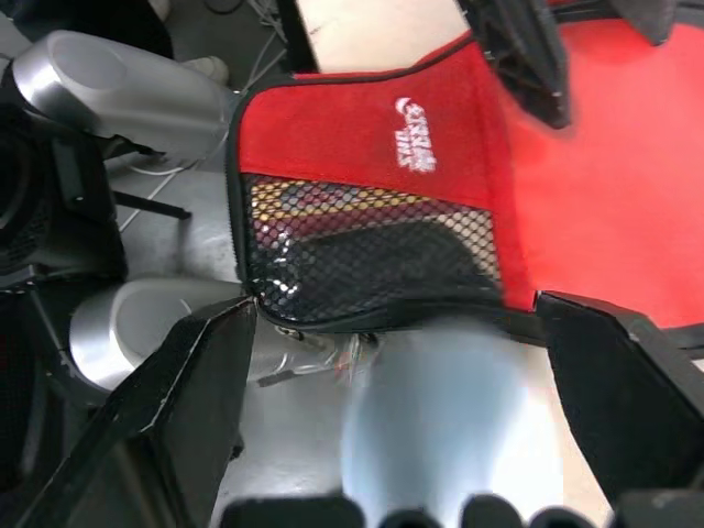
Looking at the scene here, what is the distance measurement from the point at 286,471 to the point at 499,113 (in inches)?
35.37

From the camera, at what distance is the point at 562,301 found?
0.093 m

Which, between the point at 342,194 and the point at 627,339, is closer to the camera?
the point at 627,339

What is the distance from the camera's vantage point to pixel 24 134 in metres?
0.306

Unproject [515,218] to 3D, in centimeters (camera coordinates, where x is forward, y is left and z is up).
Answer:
(18.2, -7.1, 1.9)

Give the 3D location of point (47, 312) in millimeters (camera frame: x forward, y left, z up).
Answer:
(306, 213, -35)

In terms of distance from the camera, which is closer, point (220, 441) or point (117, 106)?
point (220, 441)

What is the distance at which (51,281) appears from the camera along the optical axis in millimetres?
310

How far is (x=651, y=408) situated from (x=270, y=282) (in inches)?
5.78

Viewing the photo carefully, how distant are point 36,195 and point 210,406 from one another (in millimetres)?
306

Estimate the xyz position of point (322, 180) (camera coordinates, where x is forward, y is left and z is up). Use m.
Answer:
(0.194, 0.011, 0.037)

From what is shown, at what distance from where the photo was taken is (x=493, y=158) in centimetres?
18.8

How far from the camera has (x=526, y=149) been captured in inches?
7.33

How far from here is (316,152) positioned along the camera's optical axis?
7.79 inches

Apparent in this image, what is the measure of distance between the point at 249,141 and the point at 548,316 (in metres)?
0.152

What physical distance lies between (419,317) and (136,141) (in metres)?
0.336

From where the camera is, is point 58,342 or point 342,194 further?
point 58,342

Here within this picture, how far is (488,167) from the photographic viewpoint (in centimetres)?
18.7

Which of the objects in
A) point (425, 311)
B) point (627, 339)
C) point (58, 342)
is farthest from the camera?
point (58, 342)

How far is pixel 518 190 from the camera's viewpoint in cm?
18.4

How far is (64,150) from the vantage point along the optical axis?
327 millimetres

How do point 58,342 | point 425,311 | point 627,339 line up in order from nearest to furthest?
point 627,339, point 425,311, point 58,342

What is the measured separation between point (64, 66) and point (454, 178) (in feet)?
1.023
